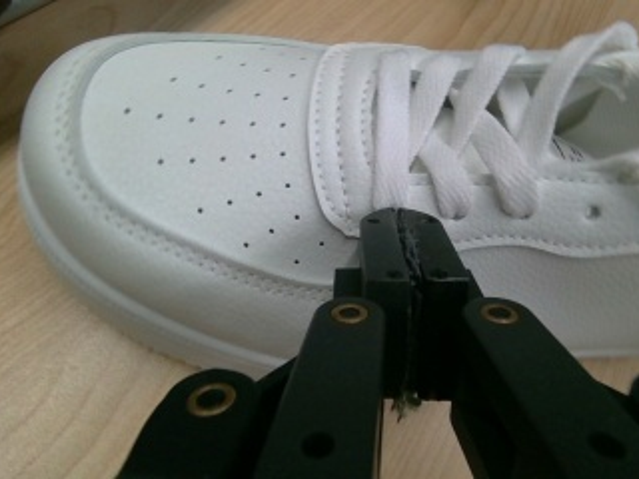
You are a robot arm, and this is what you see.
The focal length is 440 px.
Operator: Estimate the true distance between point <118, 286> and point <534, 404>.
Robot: From point <118, 286> to point <534, 404> it is 10.1 centimetres.
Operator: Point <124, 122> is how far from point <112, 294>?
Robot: From point <112, 294> to point <124, 122> it is 4.3 centimetres.
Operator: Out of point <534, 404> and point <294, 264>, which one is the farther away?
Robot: In terms of distance to the camera, between point <534, 404> and point <294, 264> the larger belongs to point <294, 264>.
